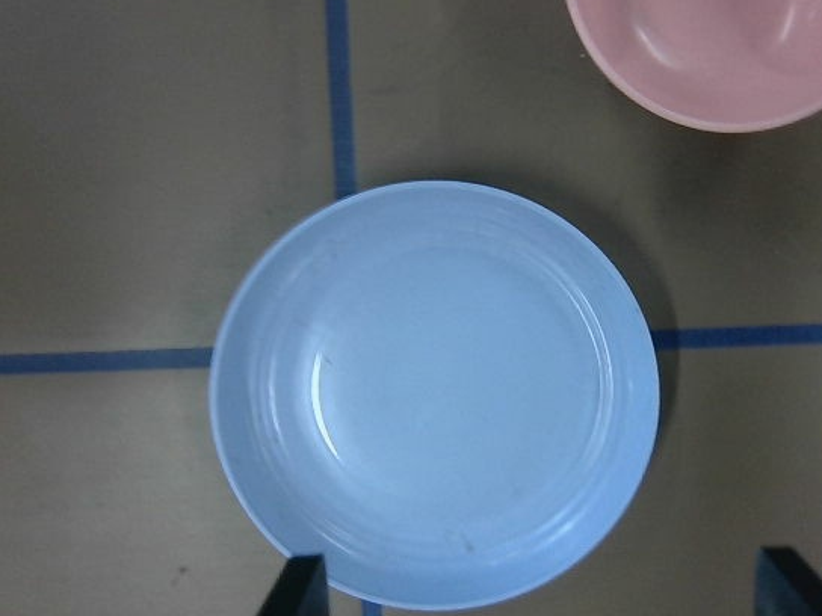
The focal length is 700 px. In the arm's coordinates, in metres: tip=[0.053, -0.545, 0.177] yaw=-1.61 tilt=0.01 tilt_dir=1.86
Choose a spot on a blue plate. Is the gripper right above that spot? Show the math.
Blue plate: pixel (432, 375)
Going straight down, the gripper lands at: (514, 400)
Offset right in the picture ≈ -0.039 m
Offset up in the picture ≈ 0.013 m
Picture right, in the arm's axes = (cos(yaw), sin(yaw)) = (cos(-1.61), sin(-1.61)) = (-0.039, -0.999)
Picture up, in the arm's axes = (-sin(yaw), cos(yaw)) = (0.999, -0.039)
Move = offset right × picture right + offset up × picture up = -0.039 × (-0.039, -0.999) + 0.013 × (0.999, -0.039) = (0.015, 0.038) m
Target = tip + move = (0.053, -0.545) + (0.015, 0.038) = (0.068, -0.507) m
Length of the move = √(0.015² + 0.038²) = 0.041 m
Lined up (within 0.02 m)? 0.041 ≥ 0.02, so no
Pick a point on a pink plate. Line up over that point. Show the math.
Pink plate: pixel (726, 41)
Going straight down, the gripper lands at: (514, 400)
Offset right in the picture ≈ 0.095 m
Offset up in the picture ≈ 0.162 m
Picture right, in the arm's axes = (cos(yaw), sin(yaw)) = (cos(-1.61), sin(-1.61)) = (-0.039, -0.999)
Picture up, in the arm's axes = (-sin(yaw), cos(yaw)) = (0.999, -0.039)
Move = offset right × picture right + offset up × picture up = 0.095 × (-0.039, -0.999) + 0.162 × (0.999, -0.039) = (0.158, -0.101) m
Target = tip + move = (0.053, -0.545) + (0.158, -0.101) = (0.211, -0.646) m
Length of the move = √(0.158² + (-0.101)²) = 0.188 m
Already lined up (within 0.02 m)? 0.188 ≥ 0.02, so no
